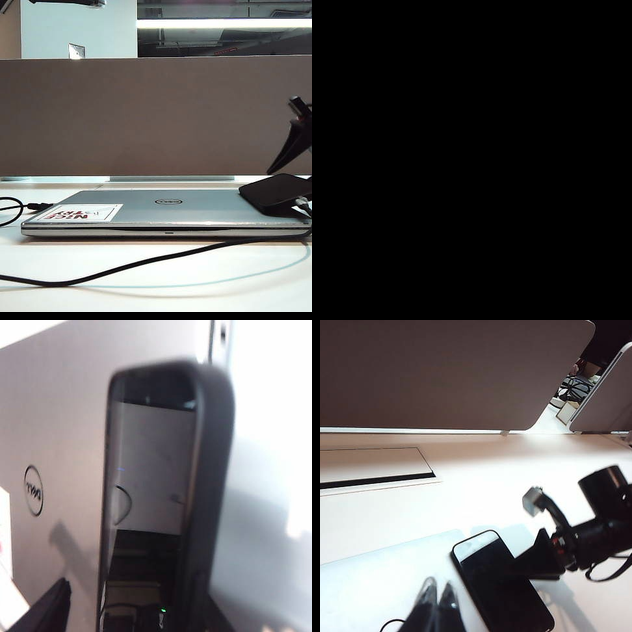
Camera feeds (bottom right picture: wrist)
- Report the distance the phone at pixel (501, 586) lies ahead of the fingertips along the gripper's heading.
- 236 mm.
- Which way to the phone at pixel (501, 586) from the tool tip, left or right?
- Right.
